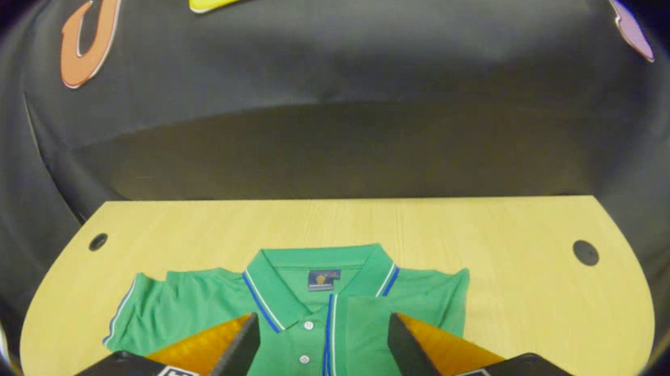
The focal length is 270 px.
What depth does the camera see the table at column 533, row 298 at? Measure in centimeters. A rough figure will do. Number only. 21
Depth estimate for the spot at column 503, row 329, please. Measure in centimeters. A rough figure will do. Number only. 19
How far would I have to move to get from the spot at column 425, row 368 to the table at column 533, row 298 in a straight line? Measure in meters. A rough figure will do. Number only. 0.25
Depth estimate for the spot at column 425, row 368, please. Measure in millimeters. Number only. 74
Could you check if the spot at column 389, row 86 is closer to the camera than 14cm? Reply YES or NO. NO
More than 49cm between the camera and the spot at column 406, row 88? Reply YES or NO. NO
